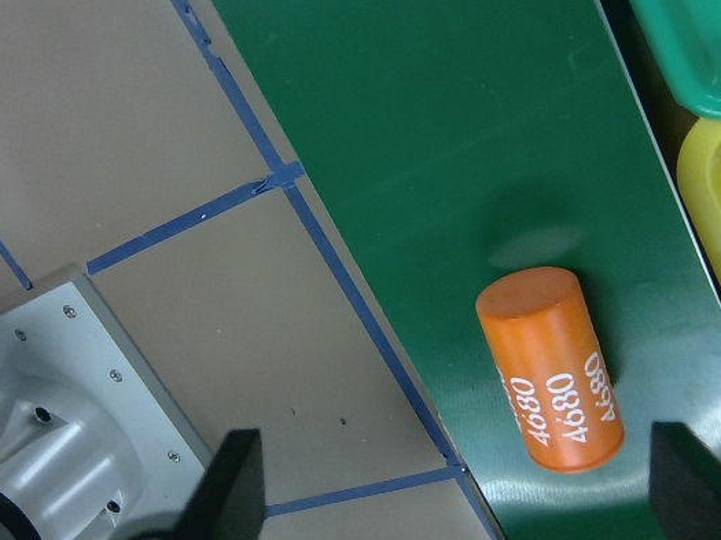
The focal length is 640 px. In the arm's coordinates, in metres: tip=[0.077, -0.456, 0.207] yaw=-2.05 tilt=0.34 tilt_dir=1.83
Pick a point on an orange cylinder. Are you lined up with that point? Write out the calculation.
Orange cylinder: at (532, 312)
Spot straight below the gripper: (510, 235)
Offset right in the picture: about 0.013 m
Offset up in the picture: about -0.020 m
Picture right, in the arm's axes = (cos(yaw), sin(yaw)) = (cos(-2.05), sin(-2.05)) = (-0.461, -0.887)
Picture up, in the arm's axes = (-sin(yaw), cos(yaw)) = (0.887, -0.461)
Move = offset right * picture right + offset up * picture up = 0.013 * (-0.461, -0.887) + (-0.020) * (0.887, -0.461) = (-0.024, -0.002) m
Goal = tip + move = (0.077, -0.456) + (-0.024, -0.002) = (0.053, -0.458) m
Distance to move = sqrt((-0.024)^2 + (-0.002)^2) = 0.024 m
Lined up (within 0.02 m)? 0.024 >= 0.02, so no
